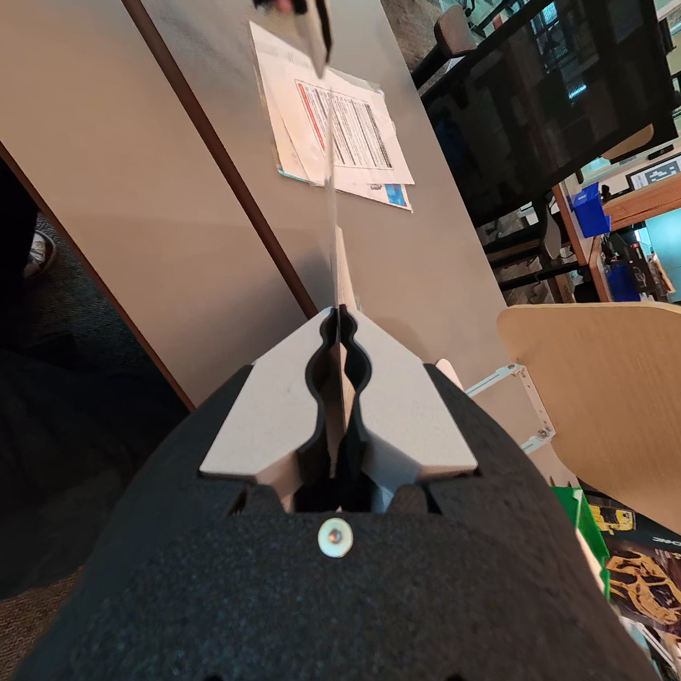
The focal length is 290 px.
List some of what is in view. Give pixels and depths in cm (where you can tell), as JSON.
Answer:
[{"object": "floor", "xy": [43, 624]}, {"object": "dark mesh chair", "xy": [552, 110]}, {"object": "light wooden chair", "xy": [604, 398], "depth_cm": 34.9}, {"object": "separate sleeved sheet", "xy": [331, 191], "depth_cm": 17.0}]

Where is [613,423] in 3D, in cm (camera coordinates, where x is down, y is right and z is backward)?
(10.4, 34.3, -35.9)

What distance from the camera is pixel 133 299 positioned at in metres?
0.243

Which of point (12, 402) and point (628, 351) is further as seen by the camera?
point (628, 351)

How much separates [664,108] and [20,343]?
1723mm

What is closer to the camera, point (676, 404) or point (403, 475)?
point (403, 475)

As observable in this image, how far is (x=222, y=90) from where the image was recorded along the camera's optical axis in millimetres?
336

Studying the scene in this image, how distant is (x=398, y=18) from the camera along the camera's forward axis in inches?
88.58

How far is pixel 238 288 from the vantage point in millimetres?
305

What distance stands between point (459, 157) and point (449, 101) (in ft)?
0.519

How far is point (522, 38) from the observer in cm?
75.6

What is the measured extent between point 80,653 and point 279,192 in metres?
0.398

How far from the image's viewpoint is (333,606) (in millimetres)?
42

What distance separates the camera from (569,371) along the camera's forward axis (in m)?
0.374

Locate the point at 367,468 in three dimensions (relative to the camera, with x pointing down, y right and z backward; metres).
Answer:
(0.032, 0.007, -0.072)

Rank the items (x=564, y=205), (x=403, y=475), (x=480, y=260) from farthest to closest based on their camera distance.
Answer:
(x=564, y=205) > (x=480, y=260) > (x=403, y=475)

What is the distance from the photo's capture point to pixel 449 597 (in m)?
0.043

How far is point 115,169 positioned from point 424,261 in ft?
1.533
